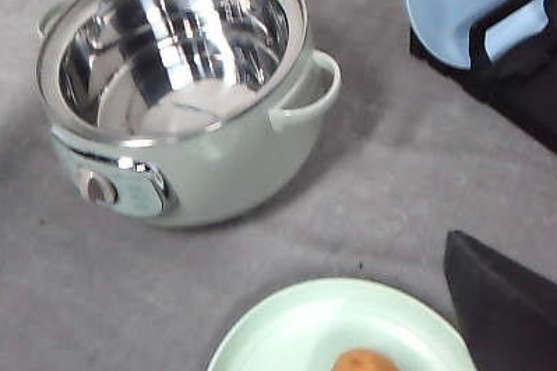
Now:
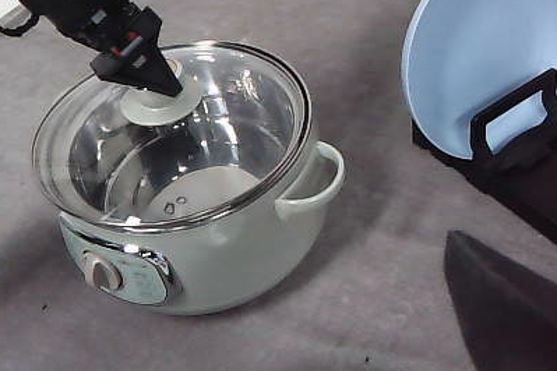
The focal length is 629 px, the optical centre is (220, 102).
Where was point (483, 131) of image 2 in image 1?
[482, 39]
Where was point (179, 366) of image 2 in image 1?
[176, 275]
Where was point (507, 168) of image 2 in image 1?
[506, 76]
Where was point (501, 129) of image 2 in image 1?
[501, 36]
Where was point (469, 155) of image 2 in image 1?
[467, 64]
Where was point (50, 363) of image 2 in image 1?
[50, 275]
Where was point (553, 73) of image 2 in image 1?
out of view
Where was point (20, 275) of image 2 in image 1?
[16, 192]
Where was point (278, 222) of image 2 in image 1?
[273, 133]
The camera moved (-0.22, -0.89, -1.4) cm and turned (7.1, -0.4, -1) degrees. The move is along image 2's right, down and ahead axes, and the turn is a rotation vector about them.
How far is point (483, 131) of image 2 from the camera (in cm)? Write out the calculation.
Match in image 1: (482, 39)
Lens distortion: small
Corrected for the turn = (482, 39) rotated by (-7.1, 0.4, 1) degrees = (486, 122)
Shift in y = 122 - 131 = -9 px, too small to triangulate
Estimated depth ≈ 58.0 cm
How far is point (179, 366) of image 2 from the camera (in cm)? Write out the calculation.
Match in image 1: (176, 275)
Lens distortion: small
Corrected for the turn = (176, 275) rotated by (-7.1, 0.4, 1) degrees = (175, 361)
Shift in y = 361 - 366 = -5 px, too small to triangulate
Estimated depth ≈ 52.8 cm
